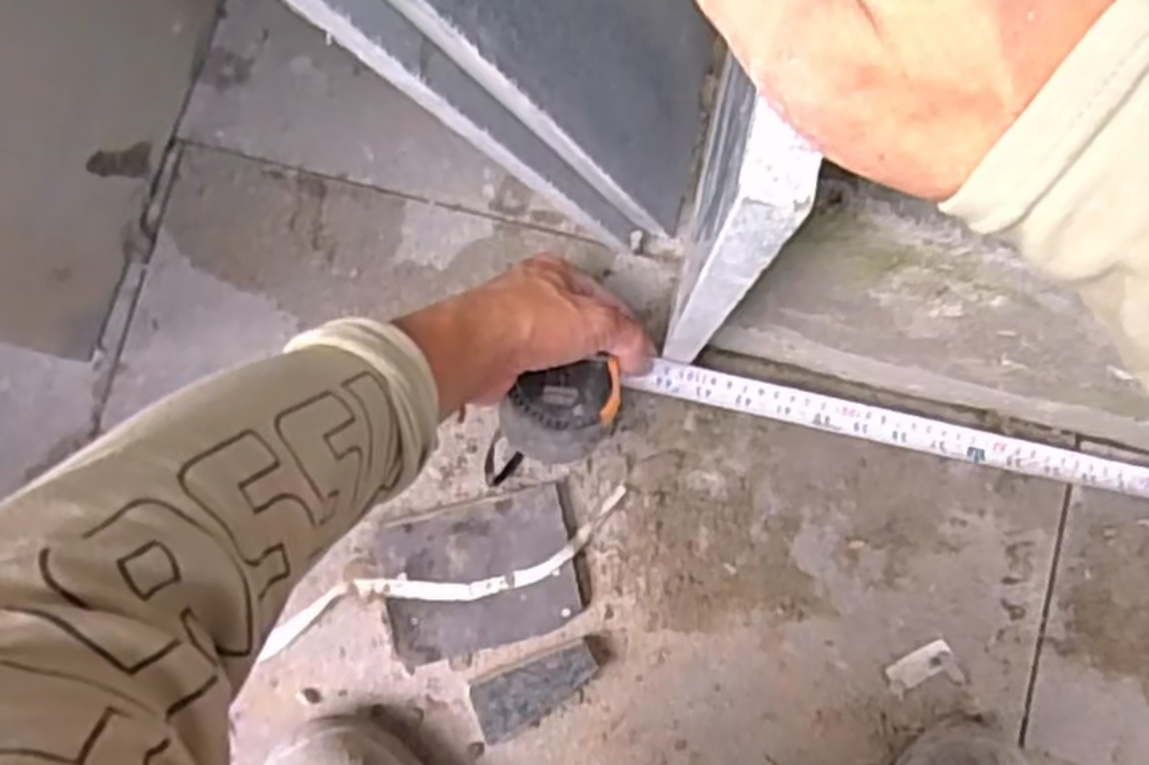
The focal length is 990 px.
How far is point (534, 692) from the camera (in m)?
0.586
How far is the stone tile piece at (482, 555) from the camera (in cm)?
60.0
